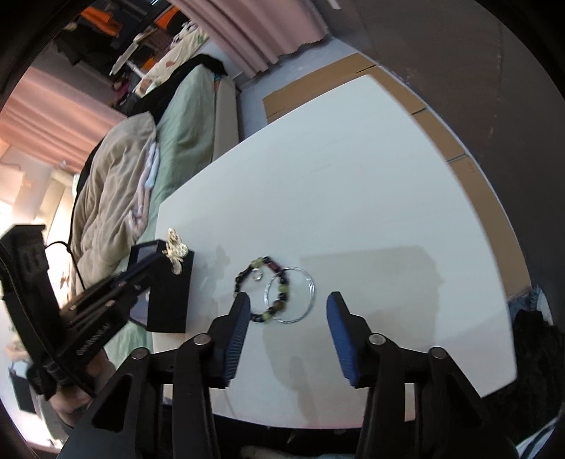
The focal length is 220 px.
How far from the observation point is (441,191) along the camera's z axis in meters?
0.139

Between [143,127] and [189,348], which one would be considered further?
[143,127]

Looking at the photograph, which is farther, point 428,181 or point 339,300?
point 428,181

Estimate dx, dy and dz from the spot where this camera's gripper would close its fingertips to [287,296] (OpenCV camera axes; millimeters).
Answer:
(0, 12, 63)

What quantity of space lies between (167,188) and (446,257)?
1.759ft

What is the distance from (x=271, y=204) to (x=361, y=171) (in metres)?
0.101

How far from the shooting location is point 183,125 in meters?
0.587

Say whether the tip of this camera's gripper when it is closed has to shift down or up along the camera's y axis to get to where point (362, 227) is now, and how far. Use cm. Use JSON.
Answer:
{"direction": "up", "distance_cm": 4.9}

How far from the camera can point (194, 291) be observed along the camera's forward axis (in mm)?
262

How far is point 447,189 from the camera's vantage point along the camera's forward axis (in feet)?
0.448

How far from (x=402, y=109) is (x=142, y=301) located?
44.2 cm

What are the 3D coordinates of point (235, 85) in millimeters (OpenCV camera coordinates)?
(-378, -1189, 1298)

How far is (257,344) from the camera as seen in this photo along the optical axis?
0.631 ft

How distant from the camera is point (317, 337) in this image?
0.541ft

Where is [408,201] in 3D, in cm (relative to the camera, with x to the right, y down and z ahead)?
(10.0, -3.4, 15.5)

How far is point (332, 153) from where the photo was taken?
209mm

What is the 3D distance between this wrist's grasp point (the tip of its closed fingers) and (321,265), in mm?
64

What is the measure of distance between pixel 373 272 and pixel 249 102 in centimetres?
145.7

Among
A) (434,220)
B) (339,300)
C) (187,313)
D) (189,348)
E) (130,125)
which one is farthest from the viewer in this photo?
(130,125)

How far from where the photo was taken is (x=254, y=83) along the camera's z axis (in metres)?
1.289

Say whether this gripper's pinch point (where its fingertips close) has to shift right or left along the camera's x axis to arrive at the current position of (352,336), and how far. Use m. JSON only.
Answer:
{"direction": "right", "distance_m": 0.026}

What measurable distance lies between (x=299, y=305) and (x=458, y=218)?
151 millimetres

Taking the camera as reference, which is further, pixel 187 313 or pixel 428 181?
pixel 187 313

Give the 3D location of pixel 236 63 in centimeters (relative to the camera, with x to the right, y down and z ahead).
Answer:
(-33.8, -124.6, 110.2)

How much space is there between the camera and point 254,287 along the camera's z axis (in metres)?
0.214

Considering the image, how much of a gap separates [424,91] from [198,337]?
0.953 meters

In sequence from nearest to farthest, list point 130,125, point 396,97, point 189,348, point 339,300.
point 189,348 < point 339,300 < point 130,125 < point 396,97
